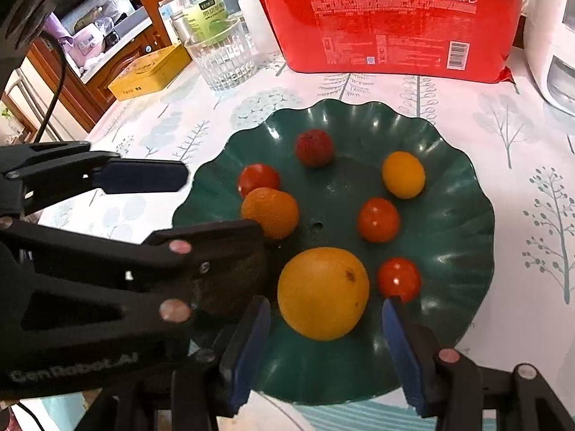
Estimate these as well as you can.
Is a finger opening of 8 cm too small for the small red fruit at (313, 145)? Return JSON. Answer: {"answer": false}
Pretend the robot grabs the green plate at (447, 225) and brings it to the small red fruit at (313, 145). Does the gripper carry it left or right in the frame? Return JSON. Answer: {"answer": "left"}
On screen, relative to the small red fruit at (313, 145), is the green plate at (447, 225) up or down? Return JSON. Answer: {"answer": "down"}
